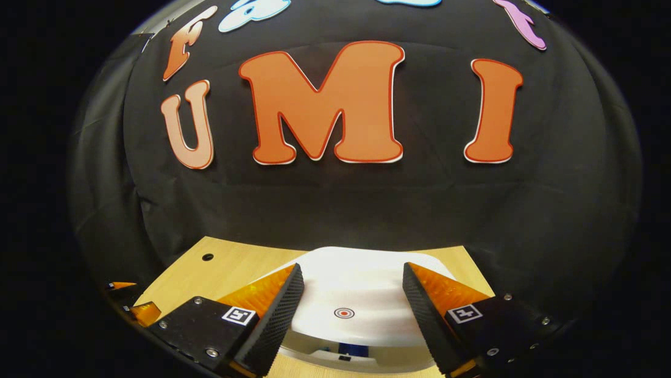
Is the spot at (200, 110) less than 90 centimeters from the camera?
yes

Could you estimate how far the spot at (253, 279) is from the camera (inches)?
21.0 inches

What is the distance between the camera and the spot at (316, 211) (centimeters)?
52.6 centimeters

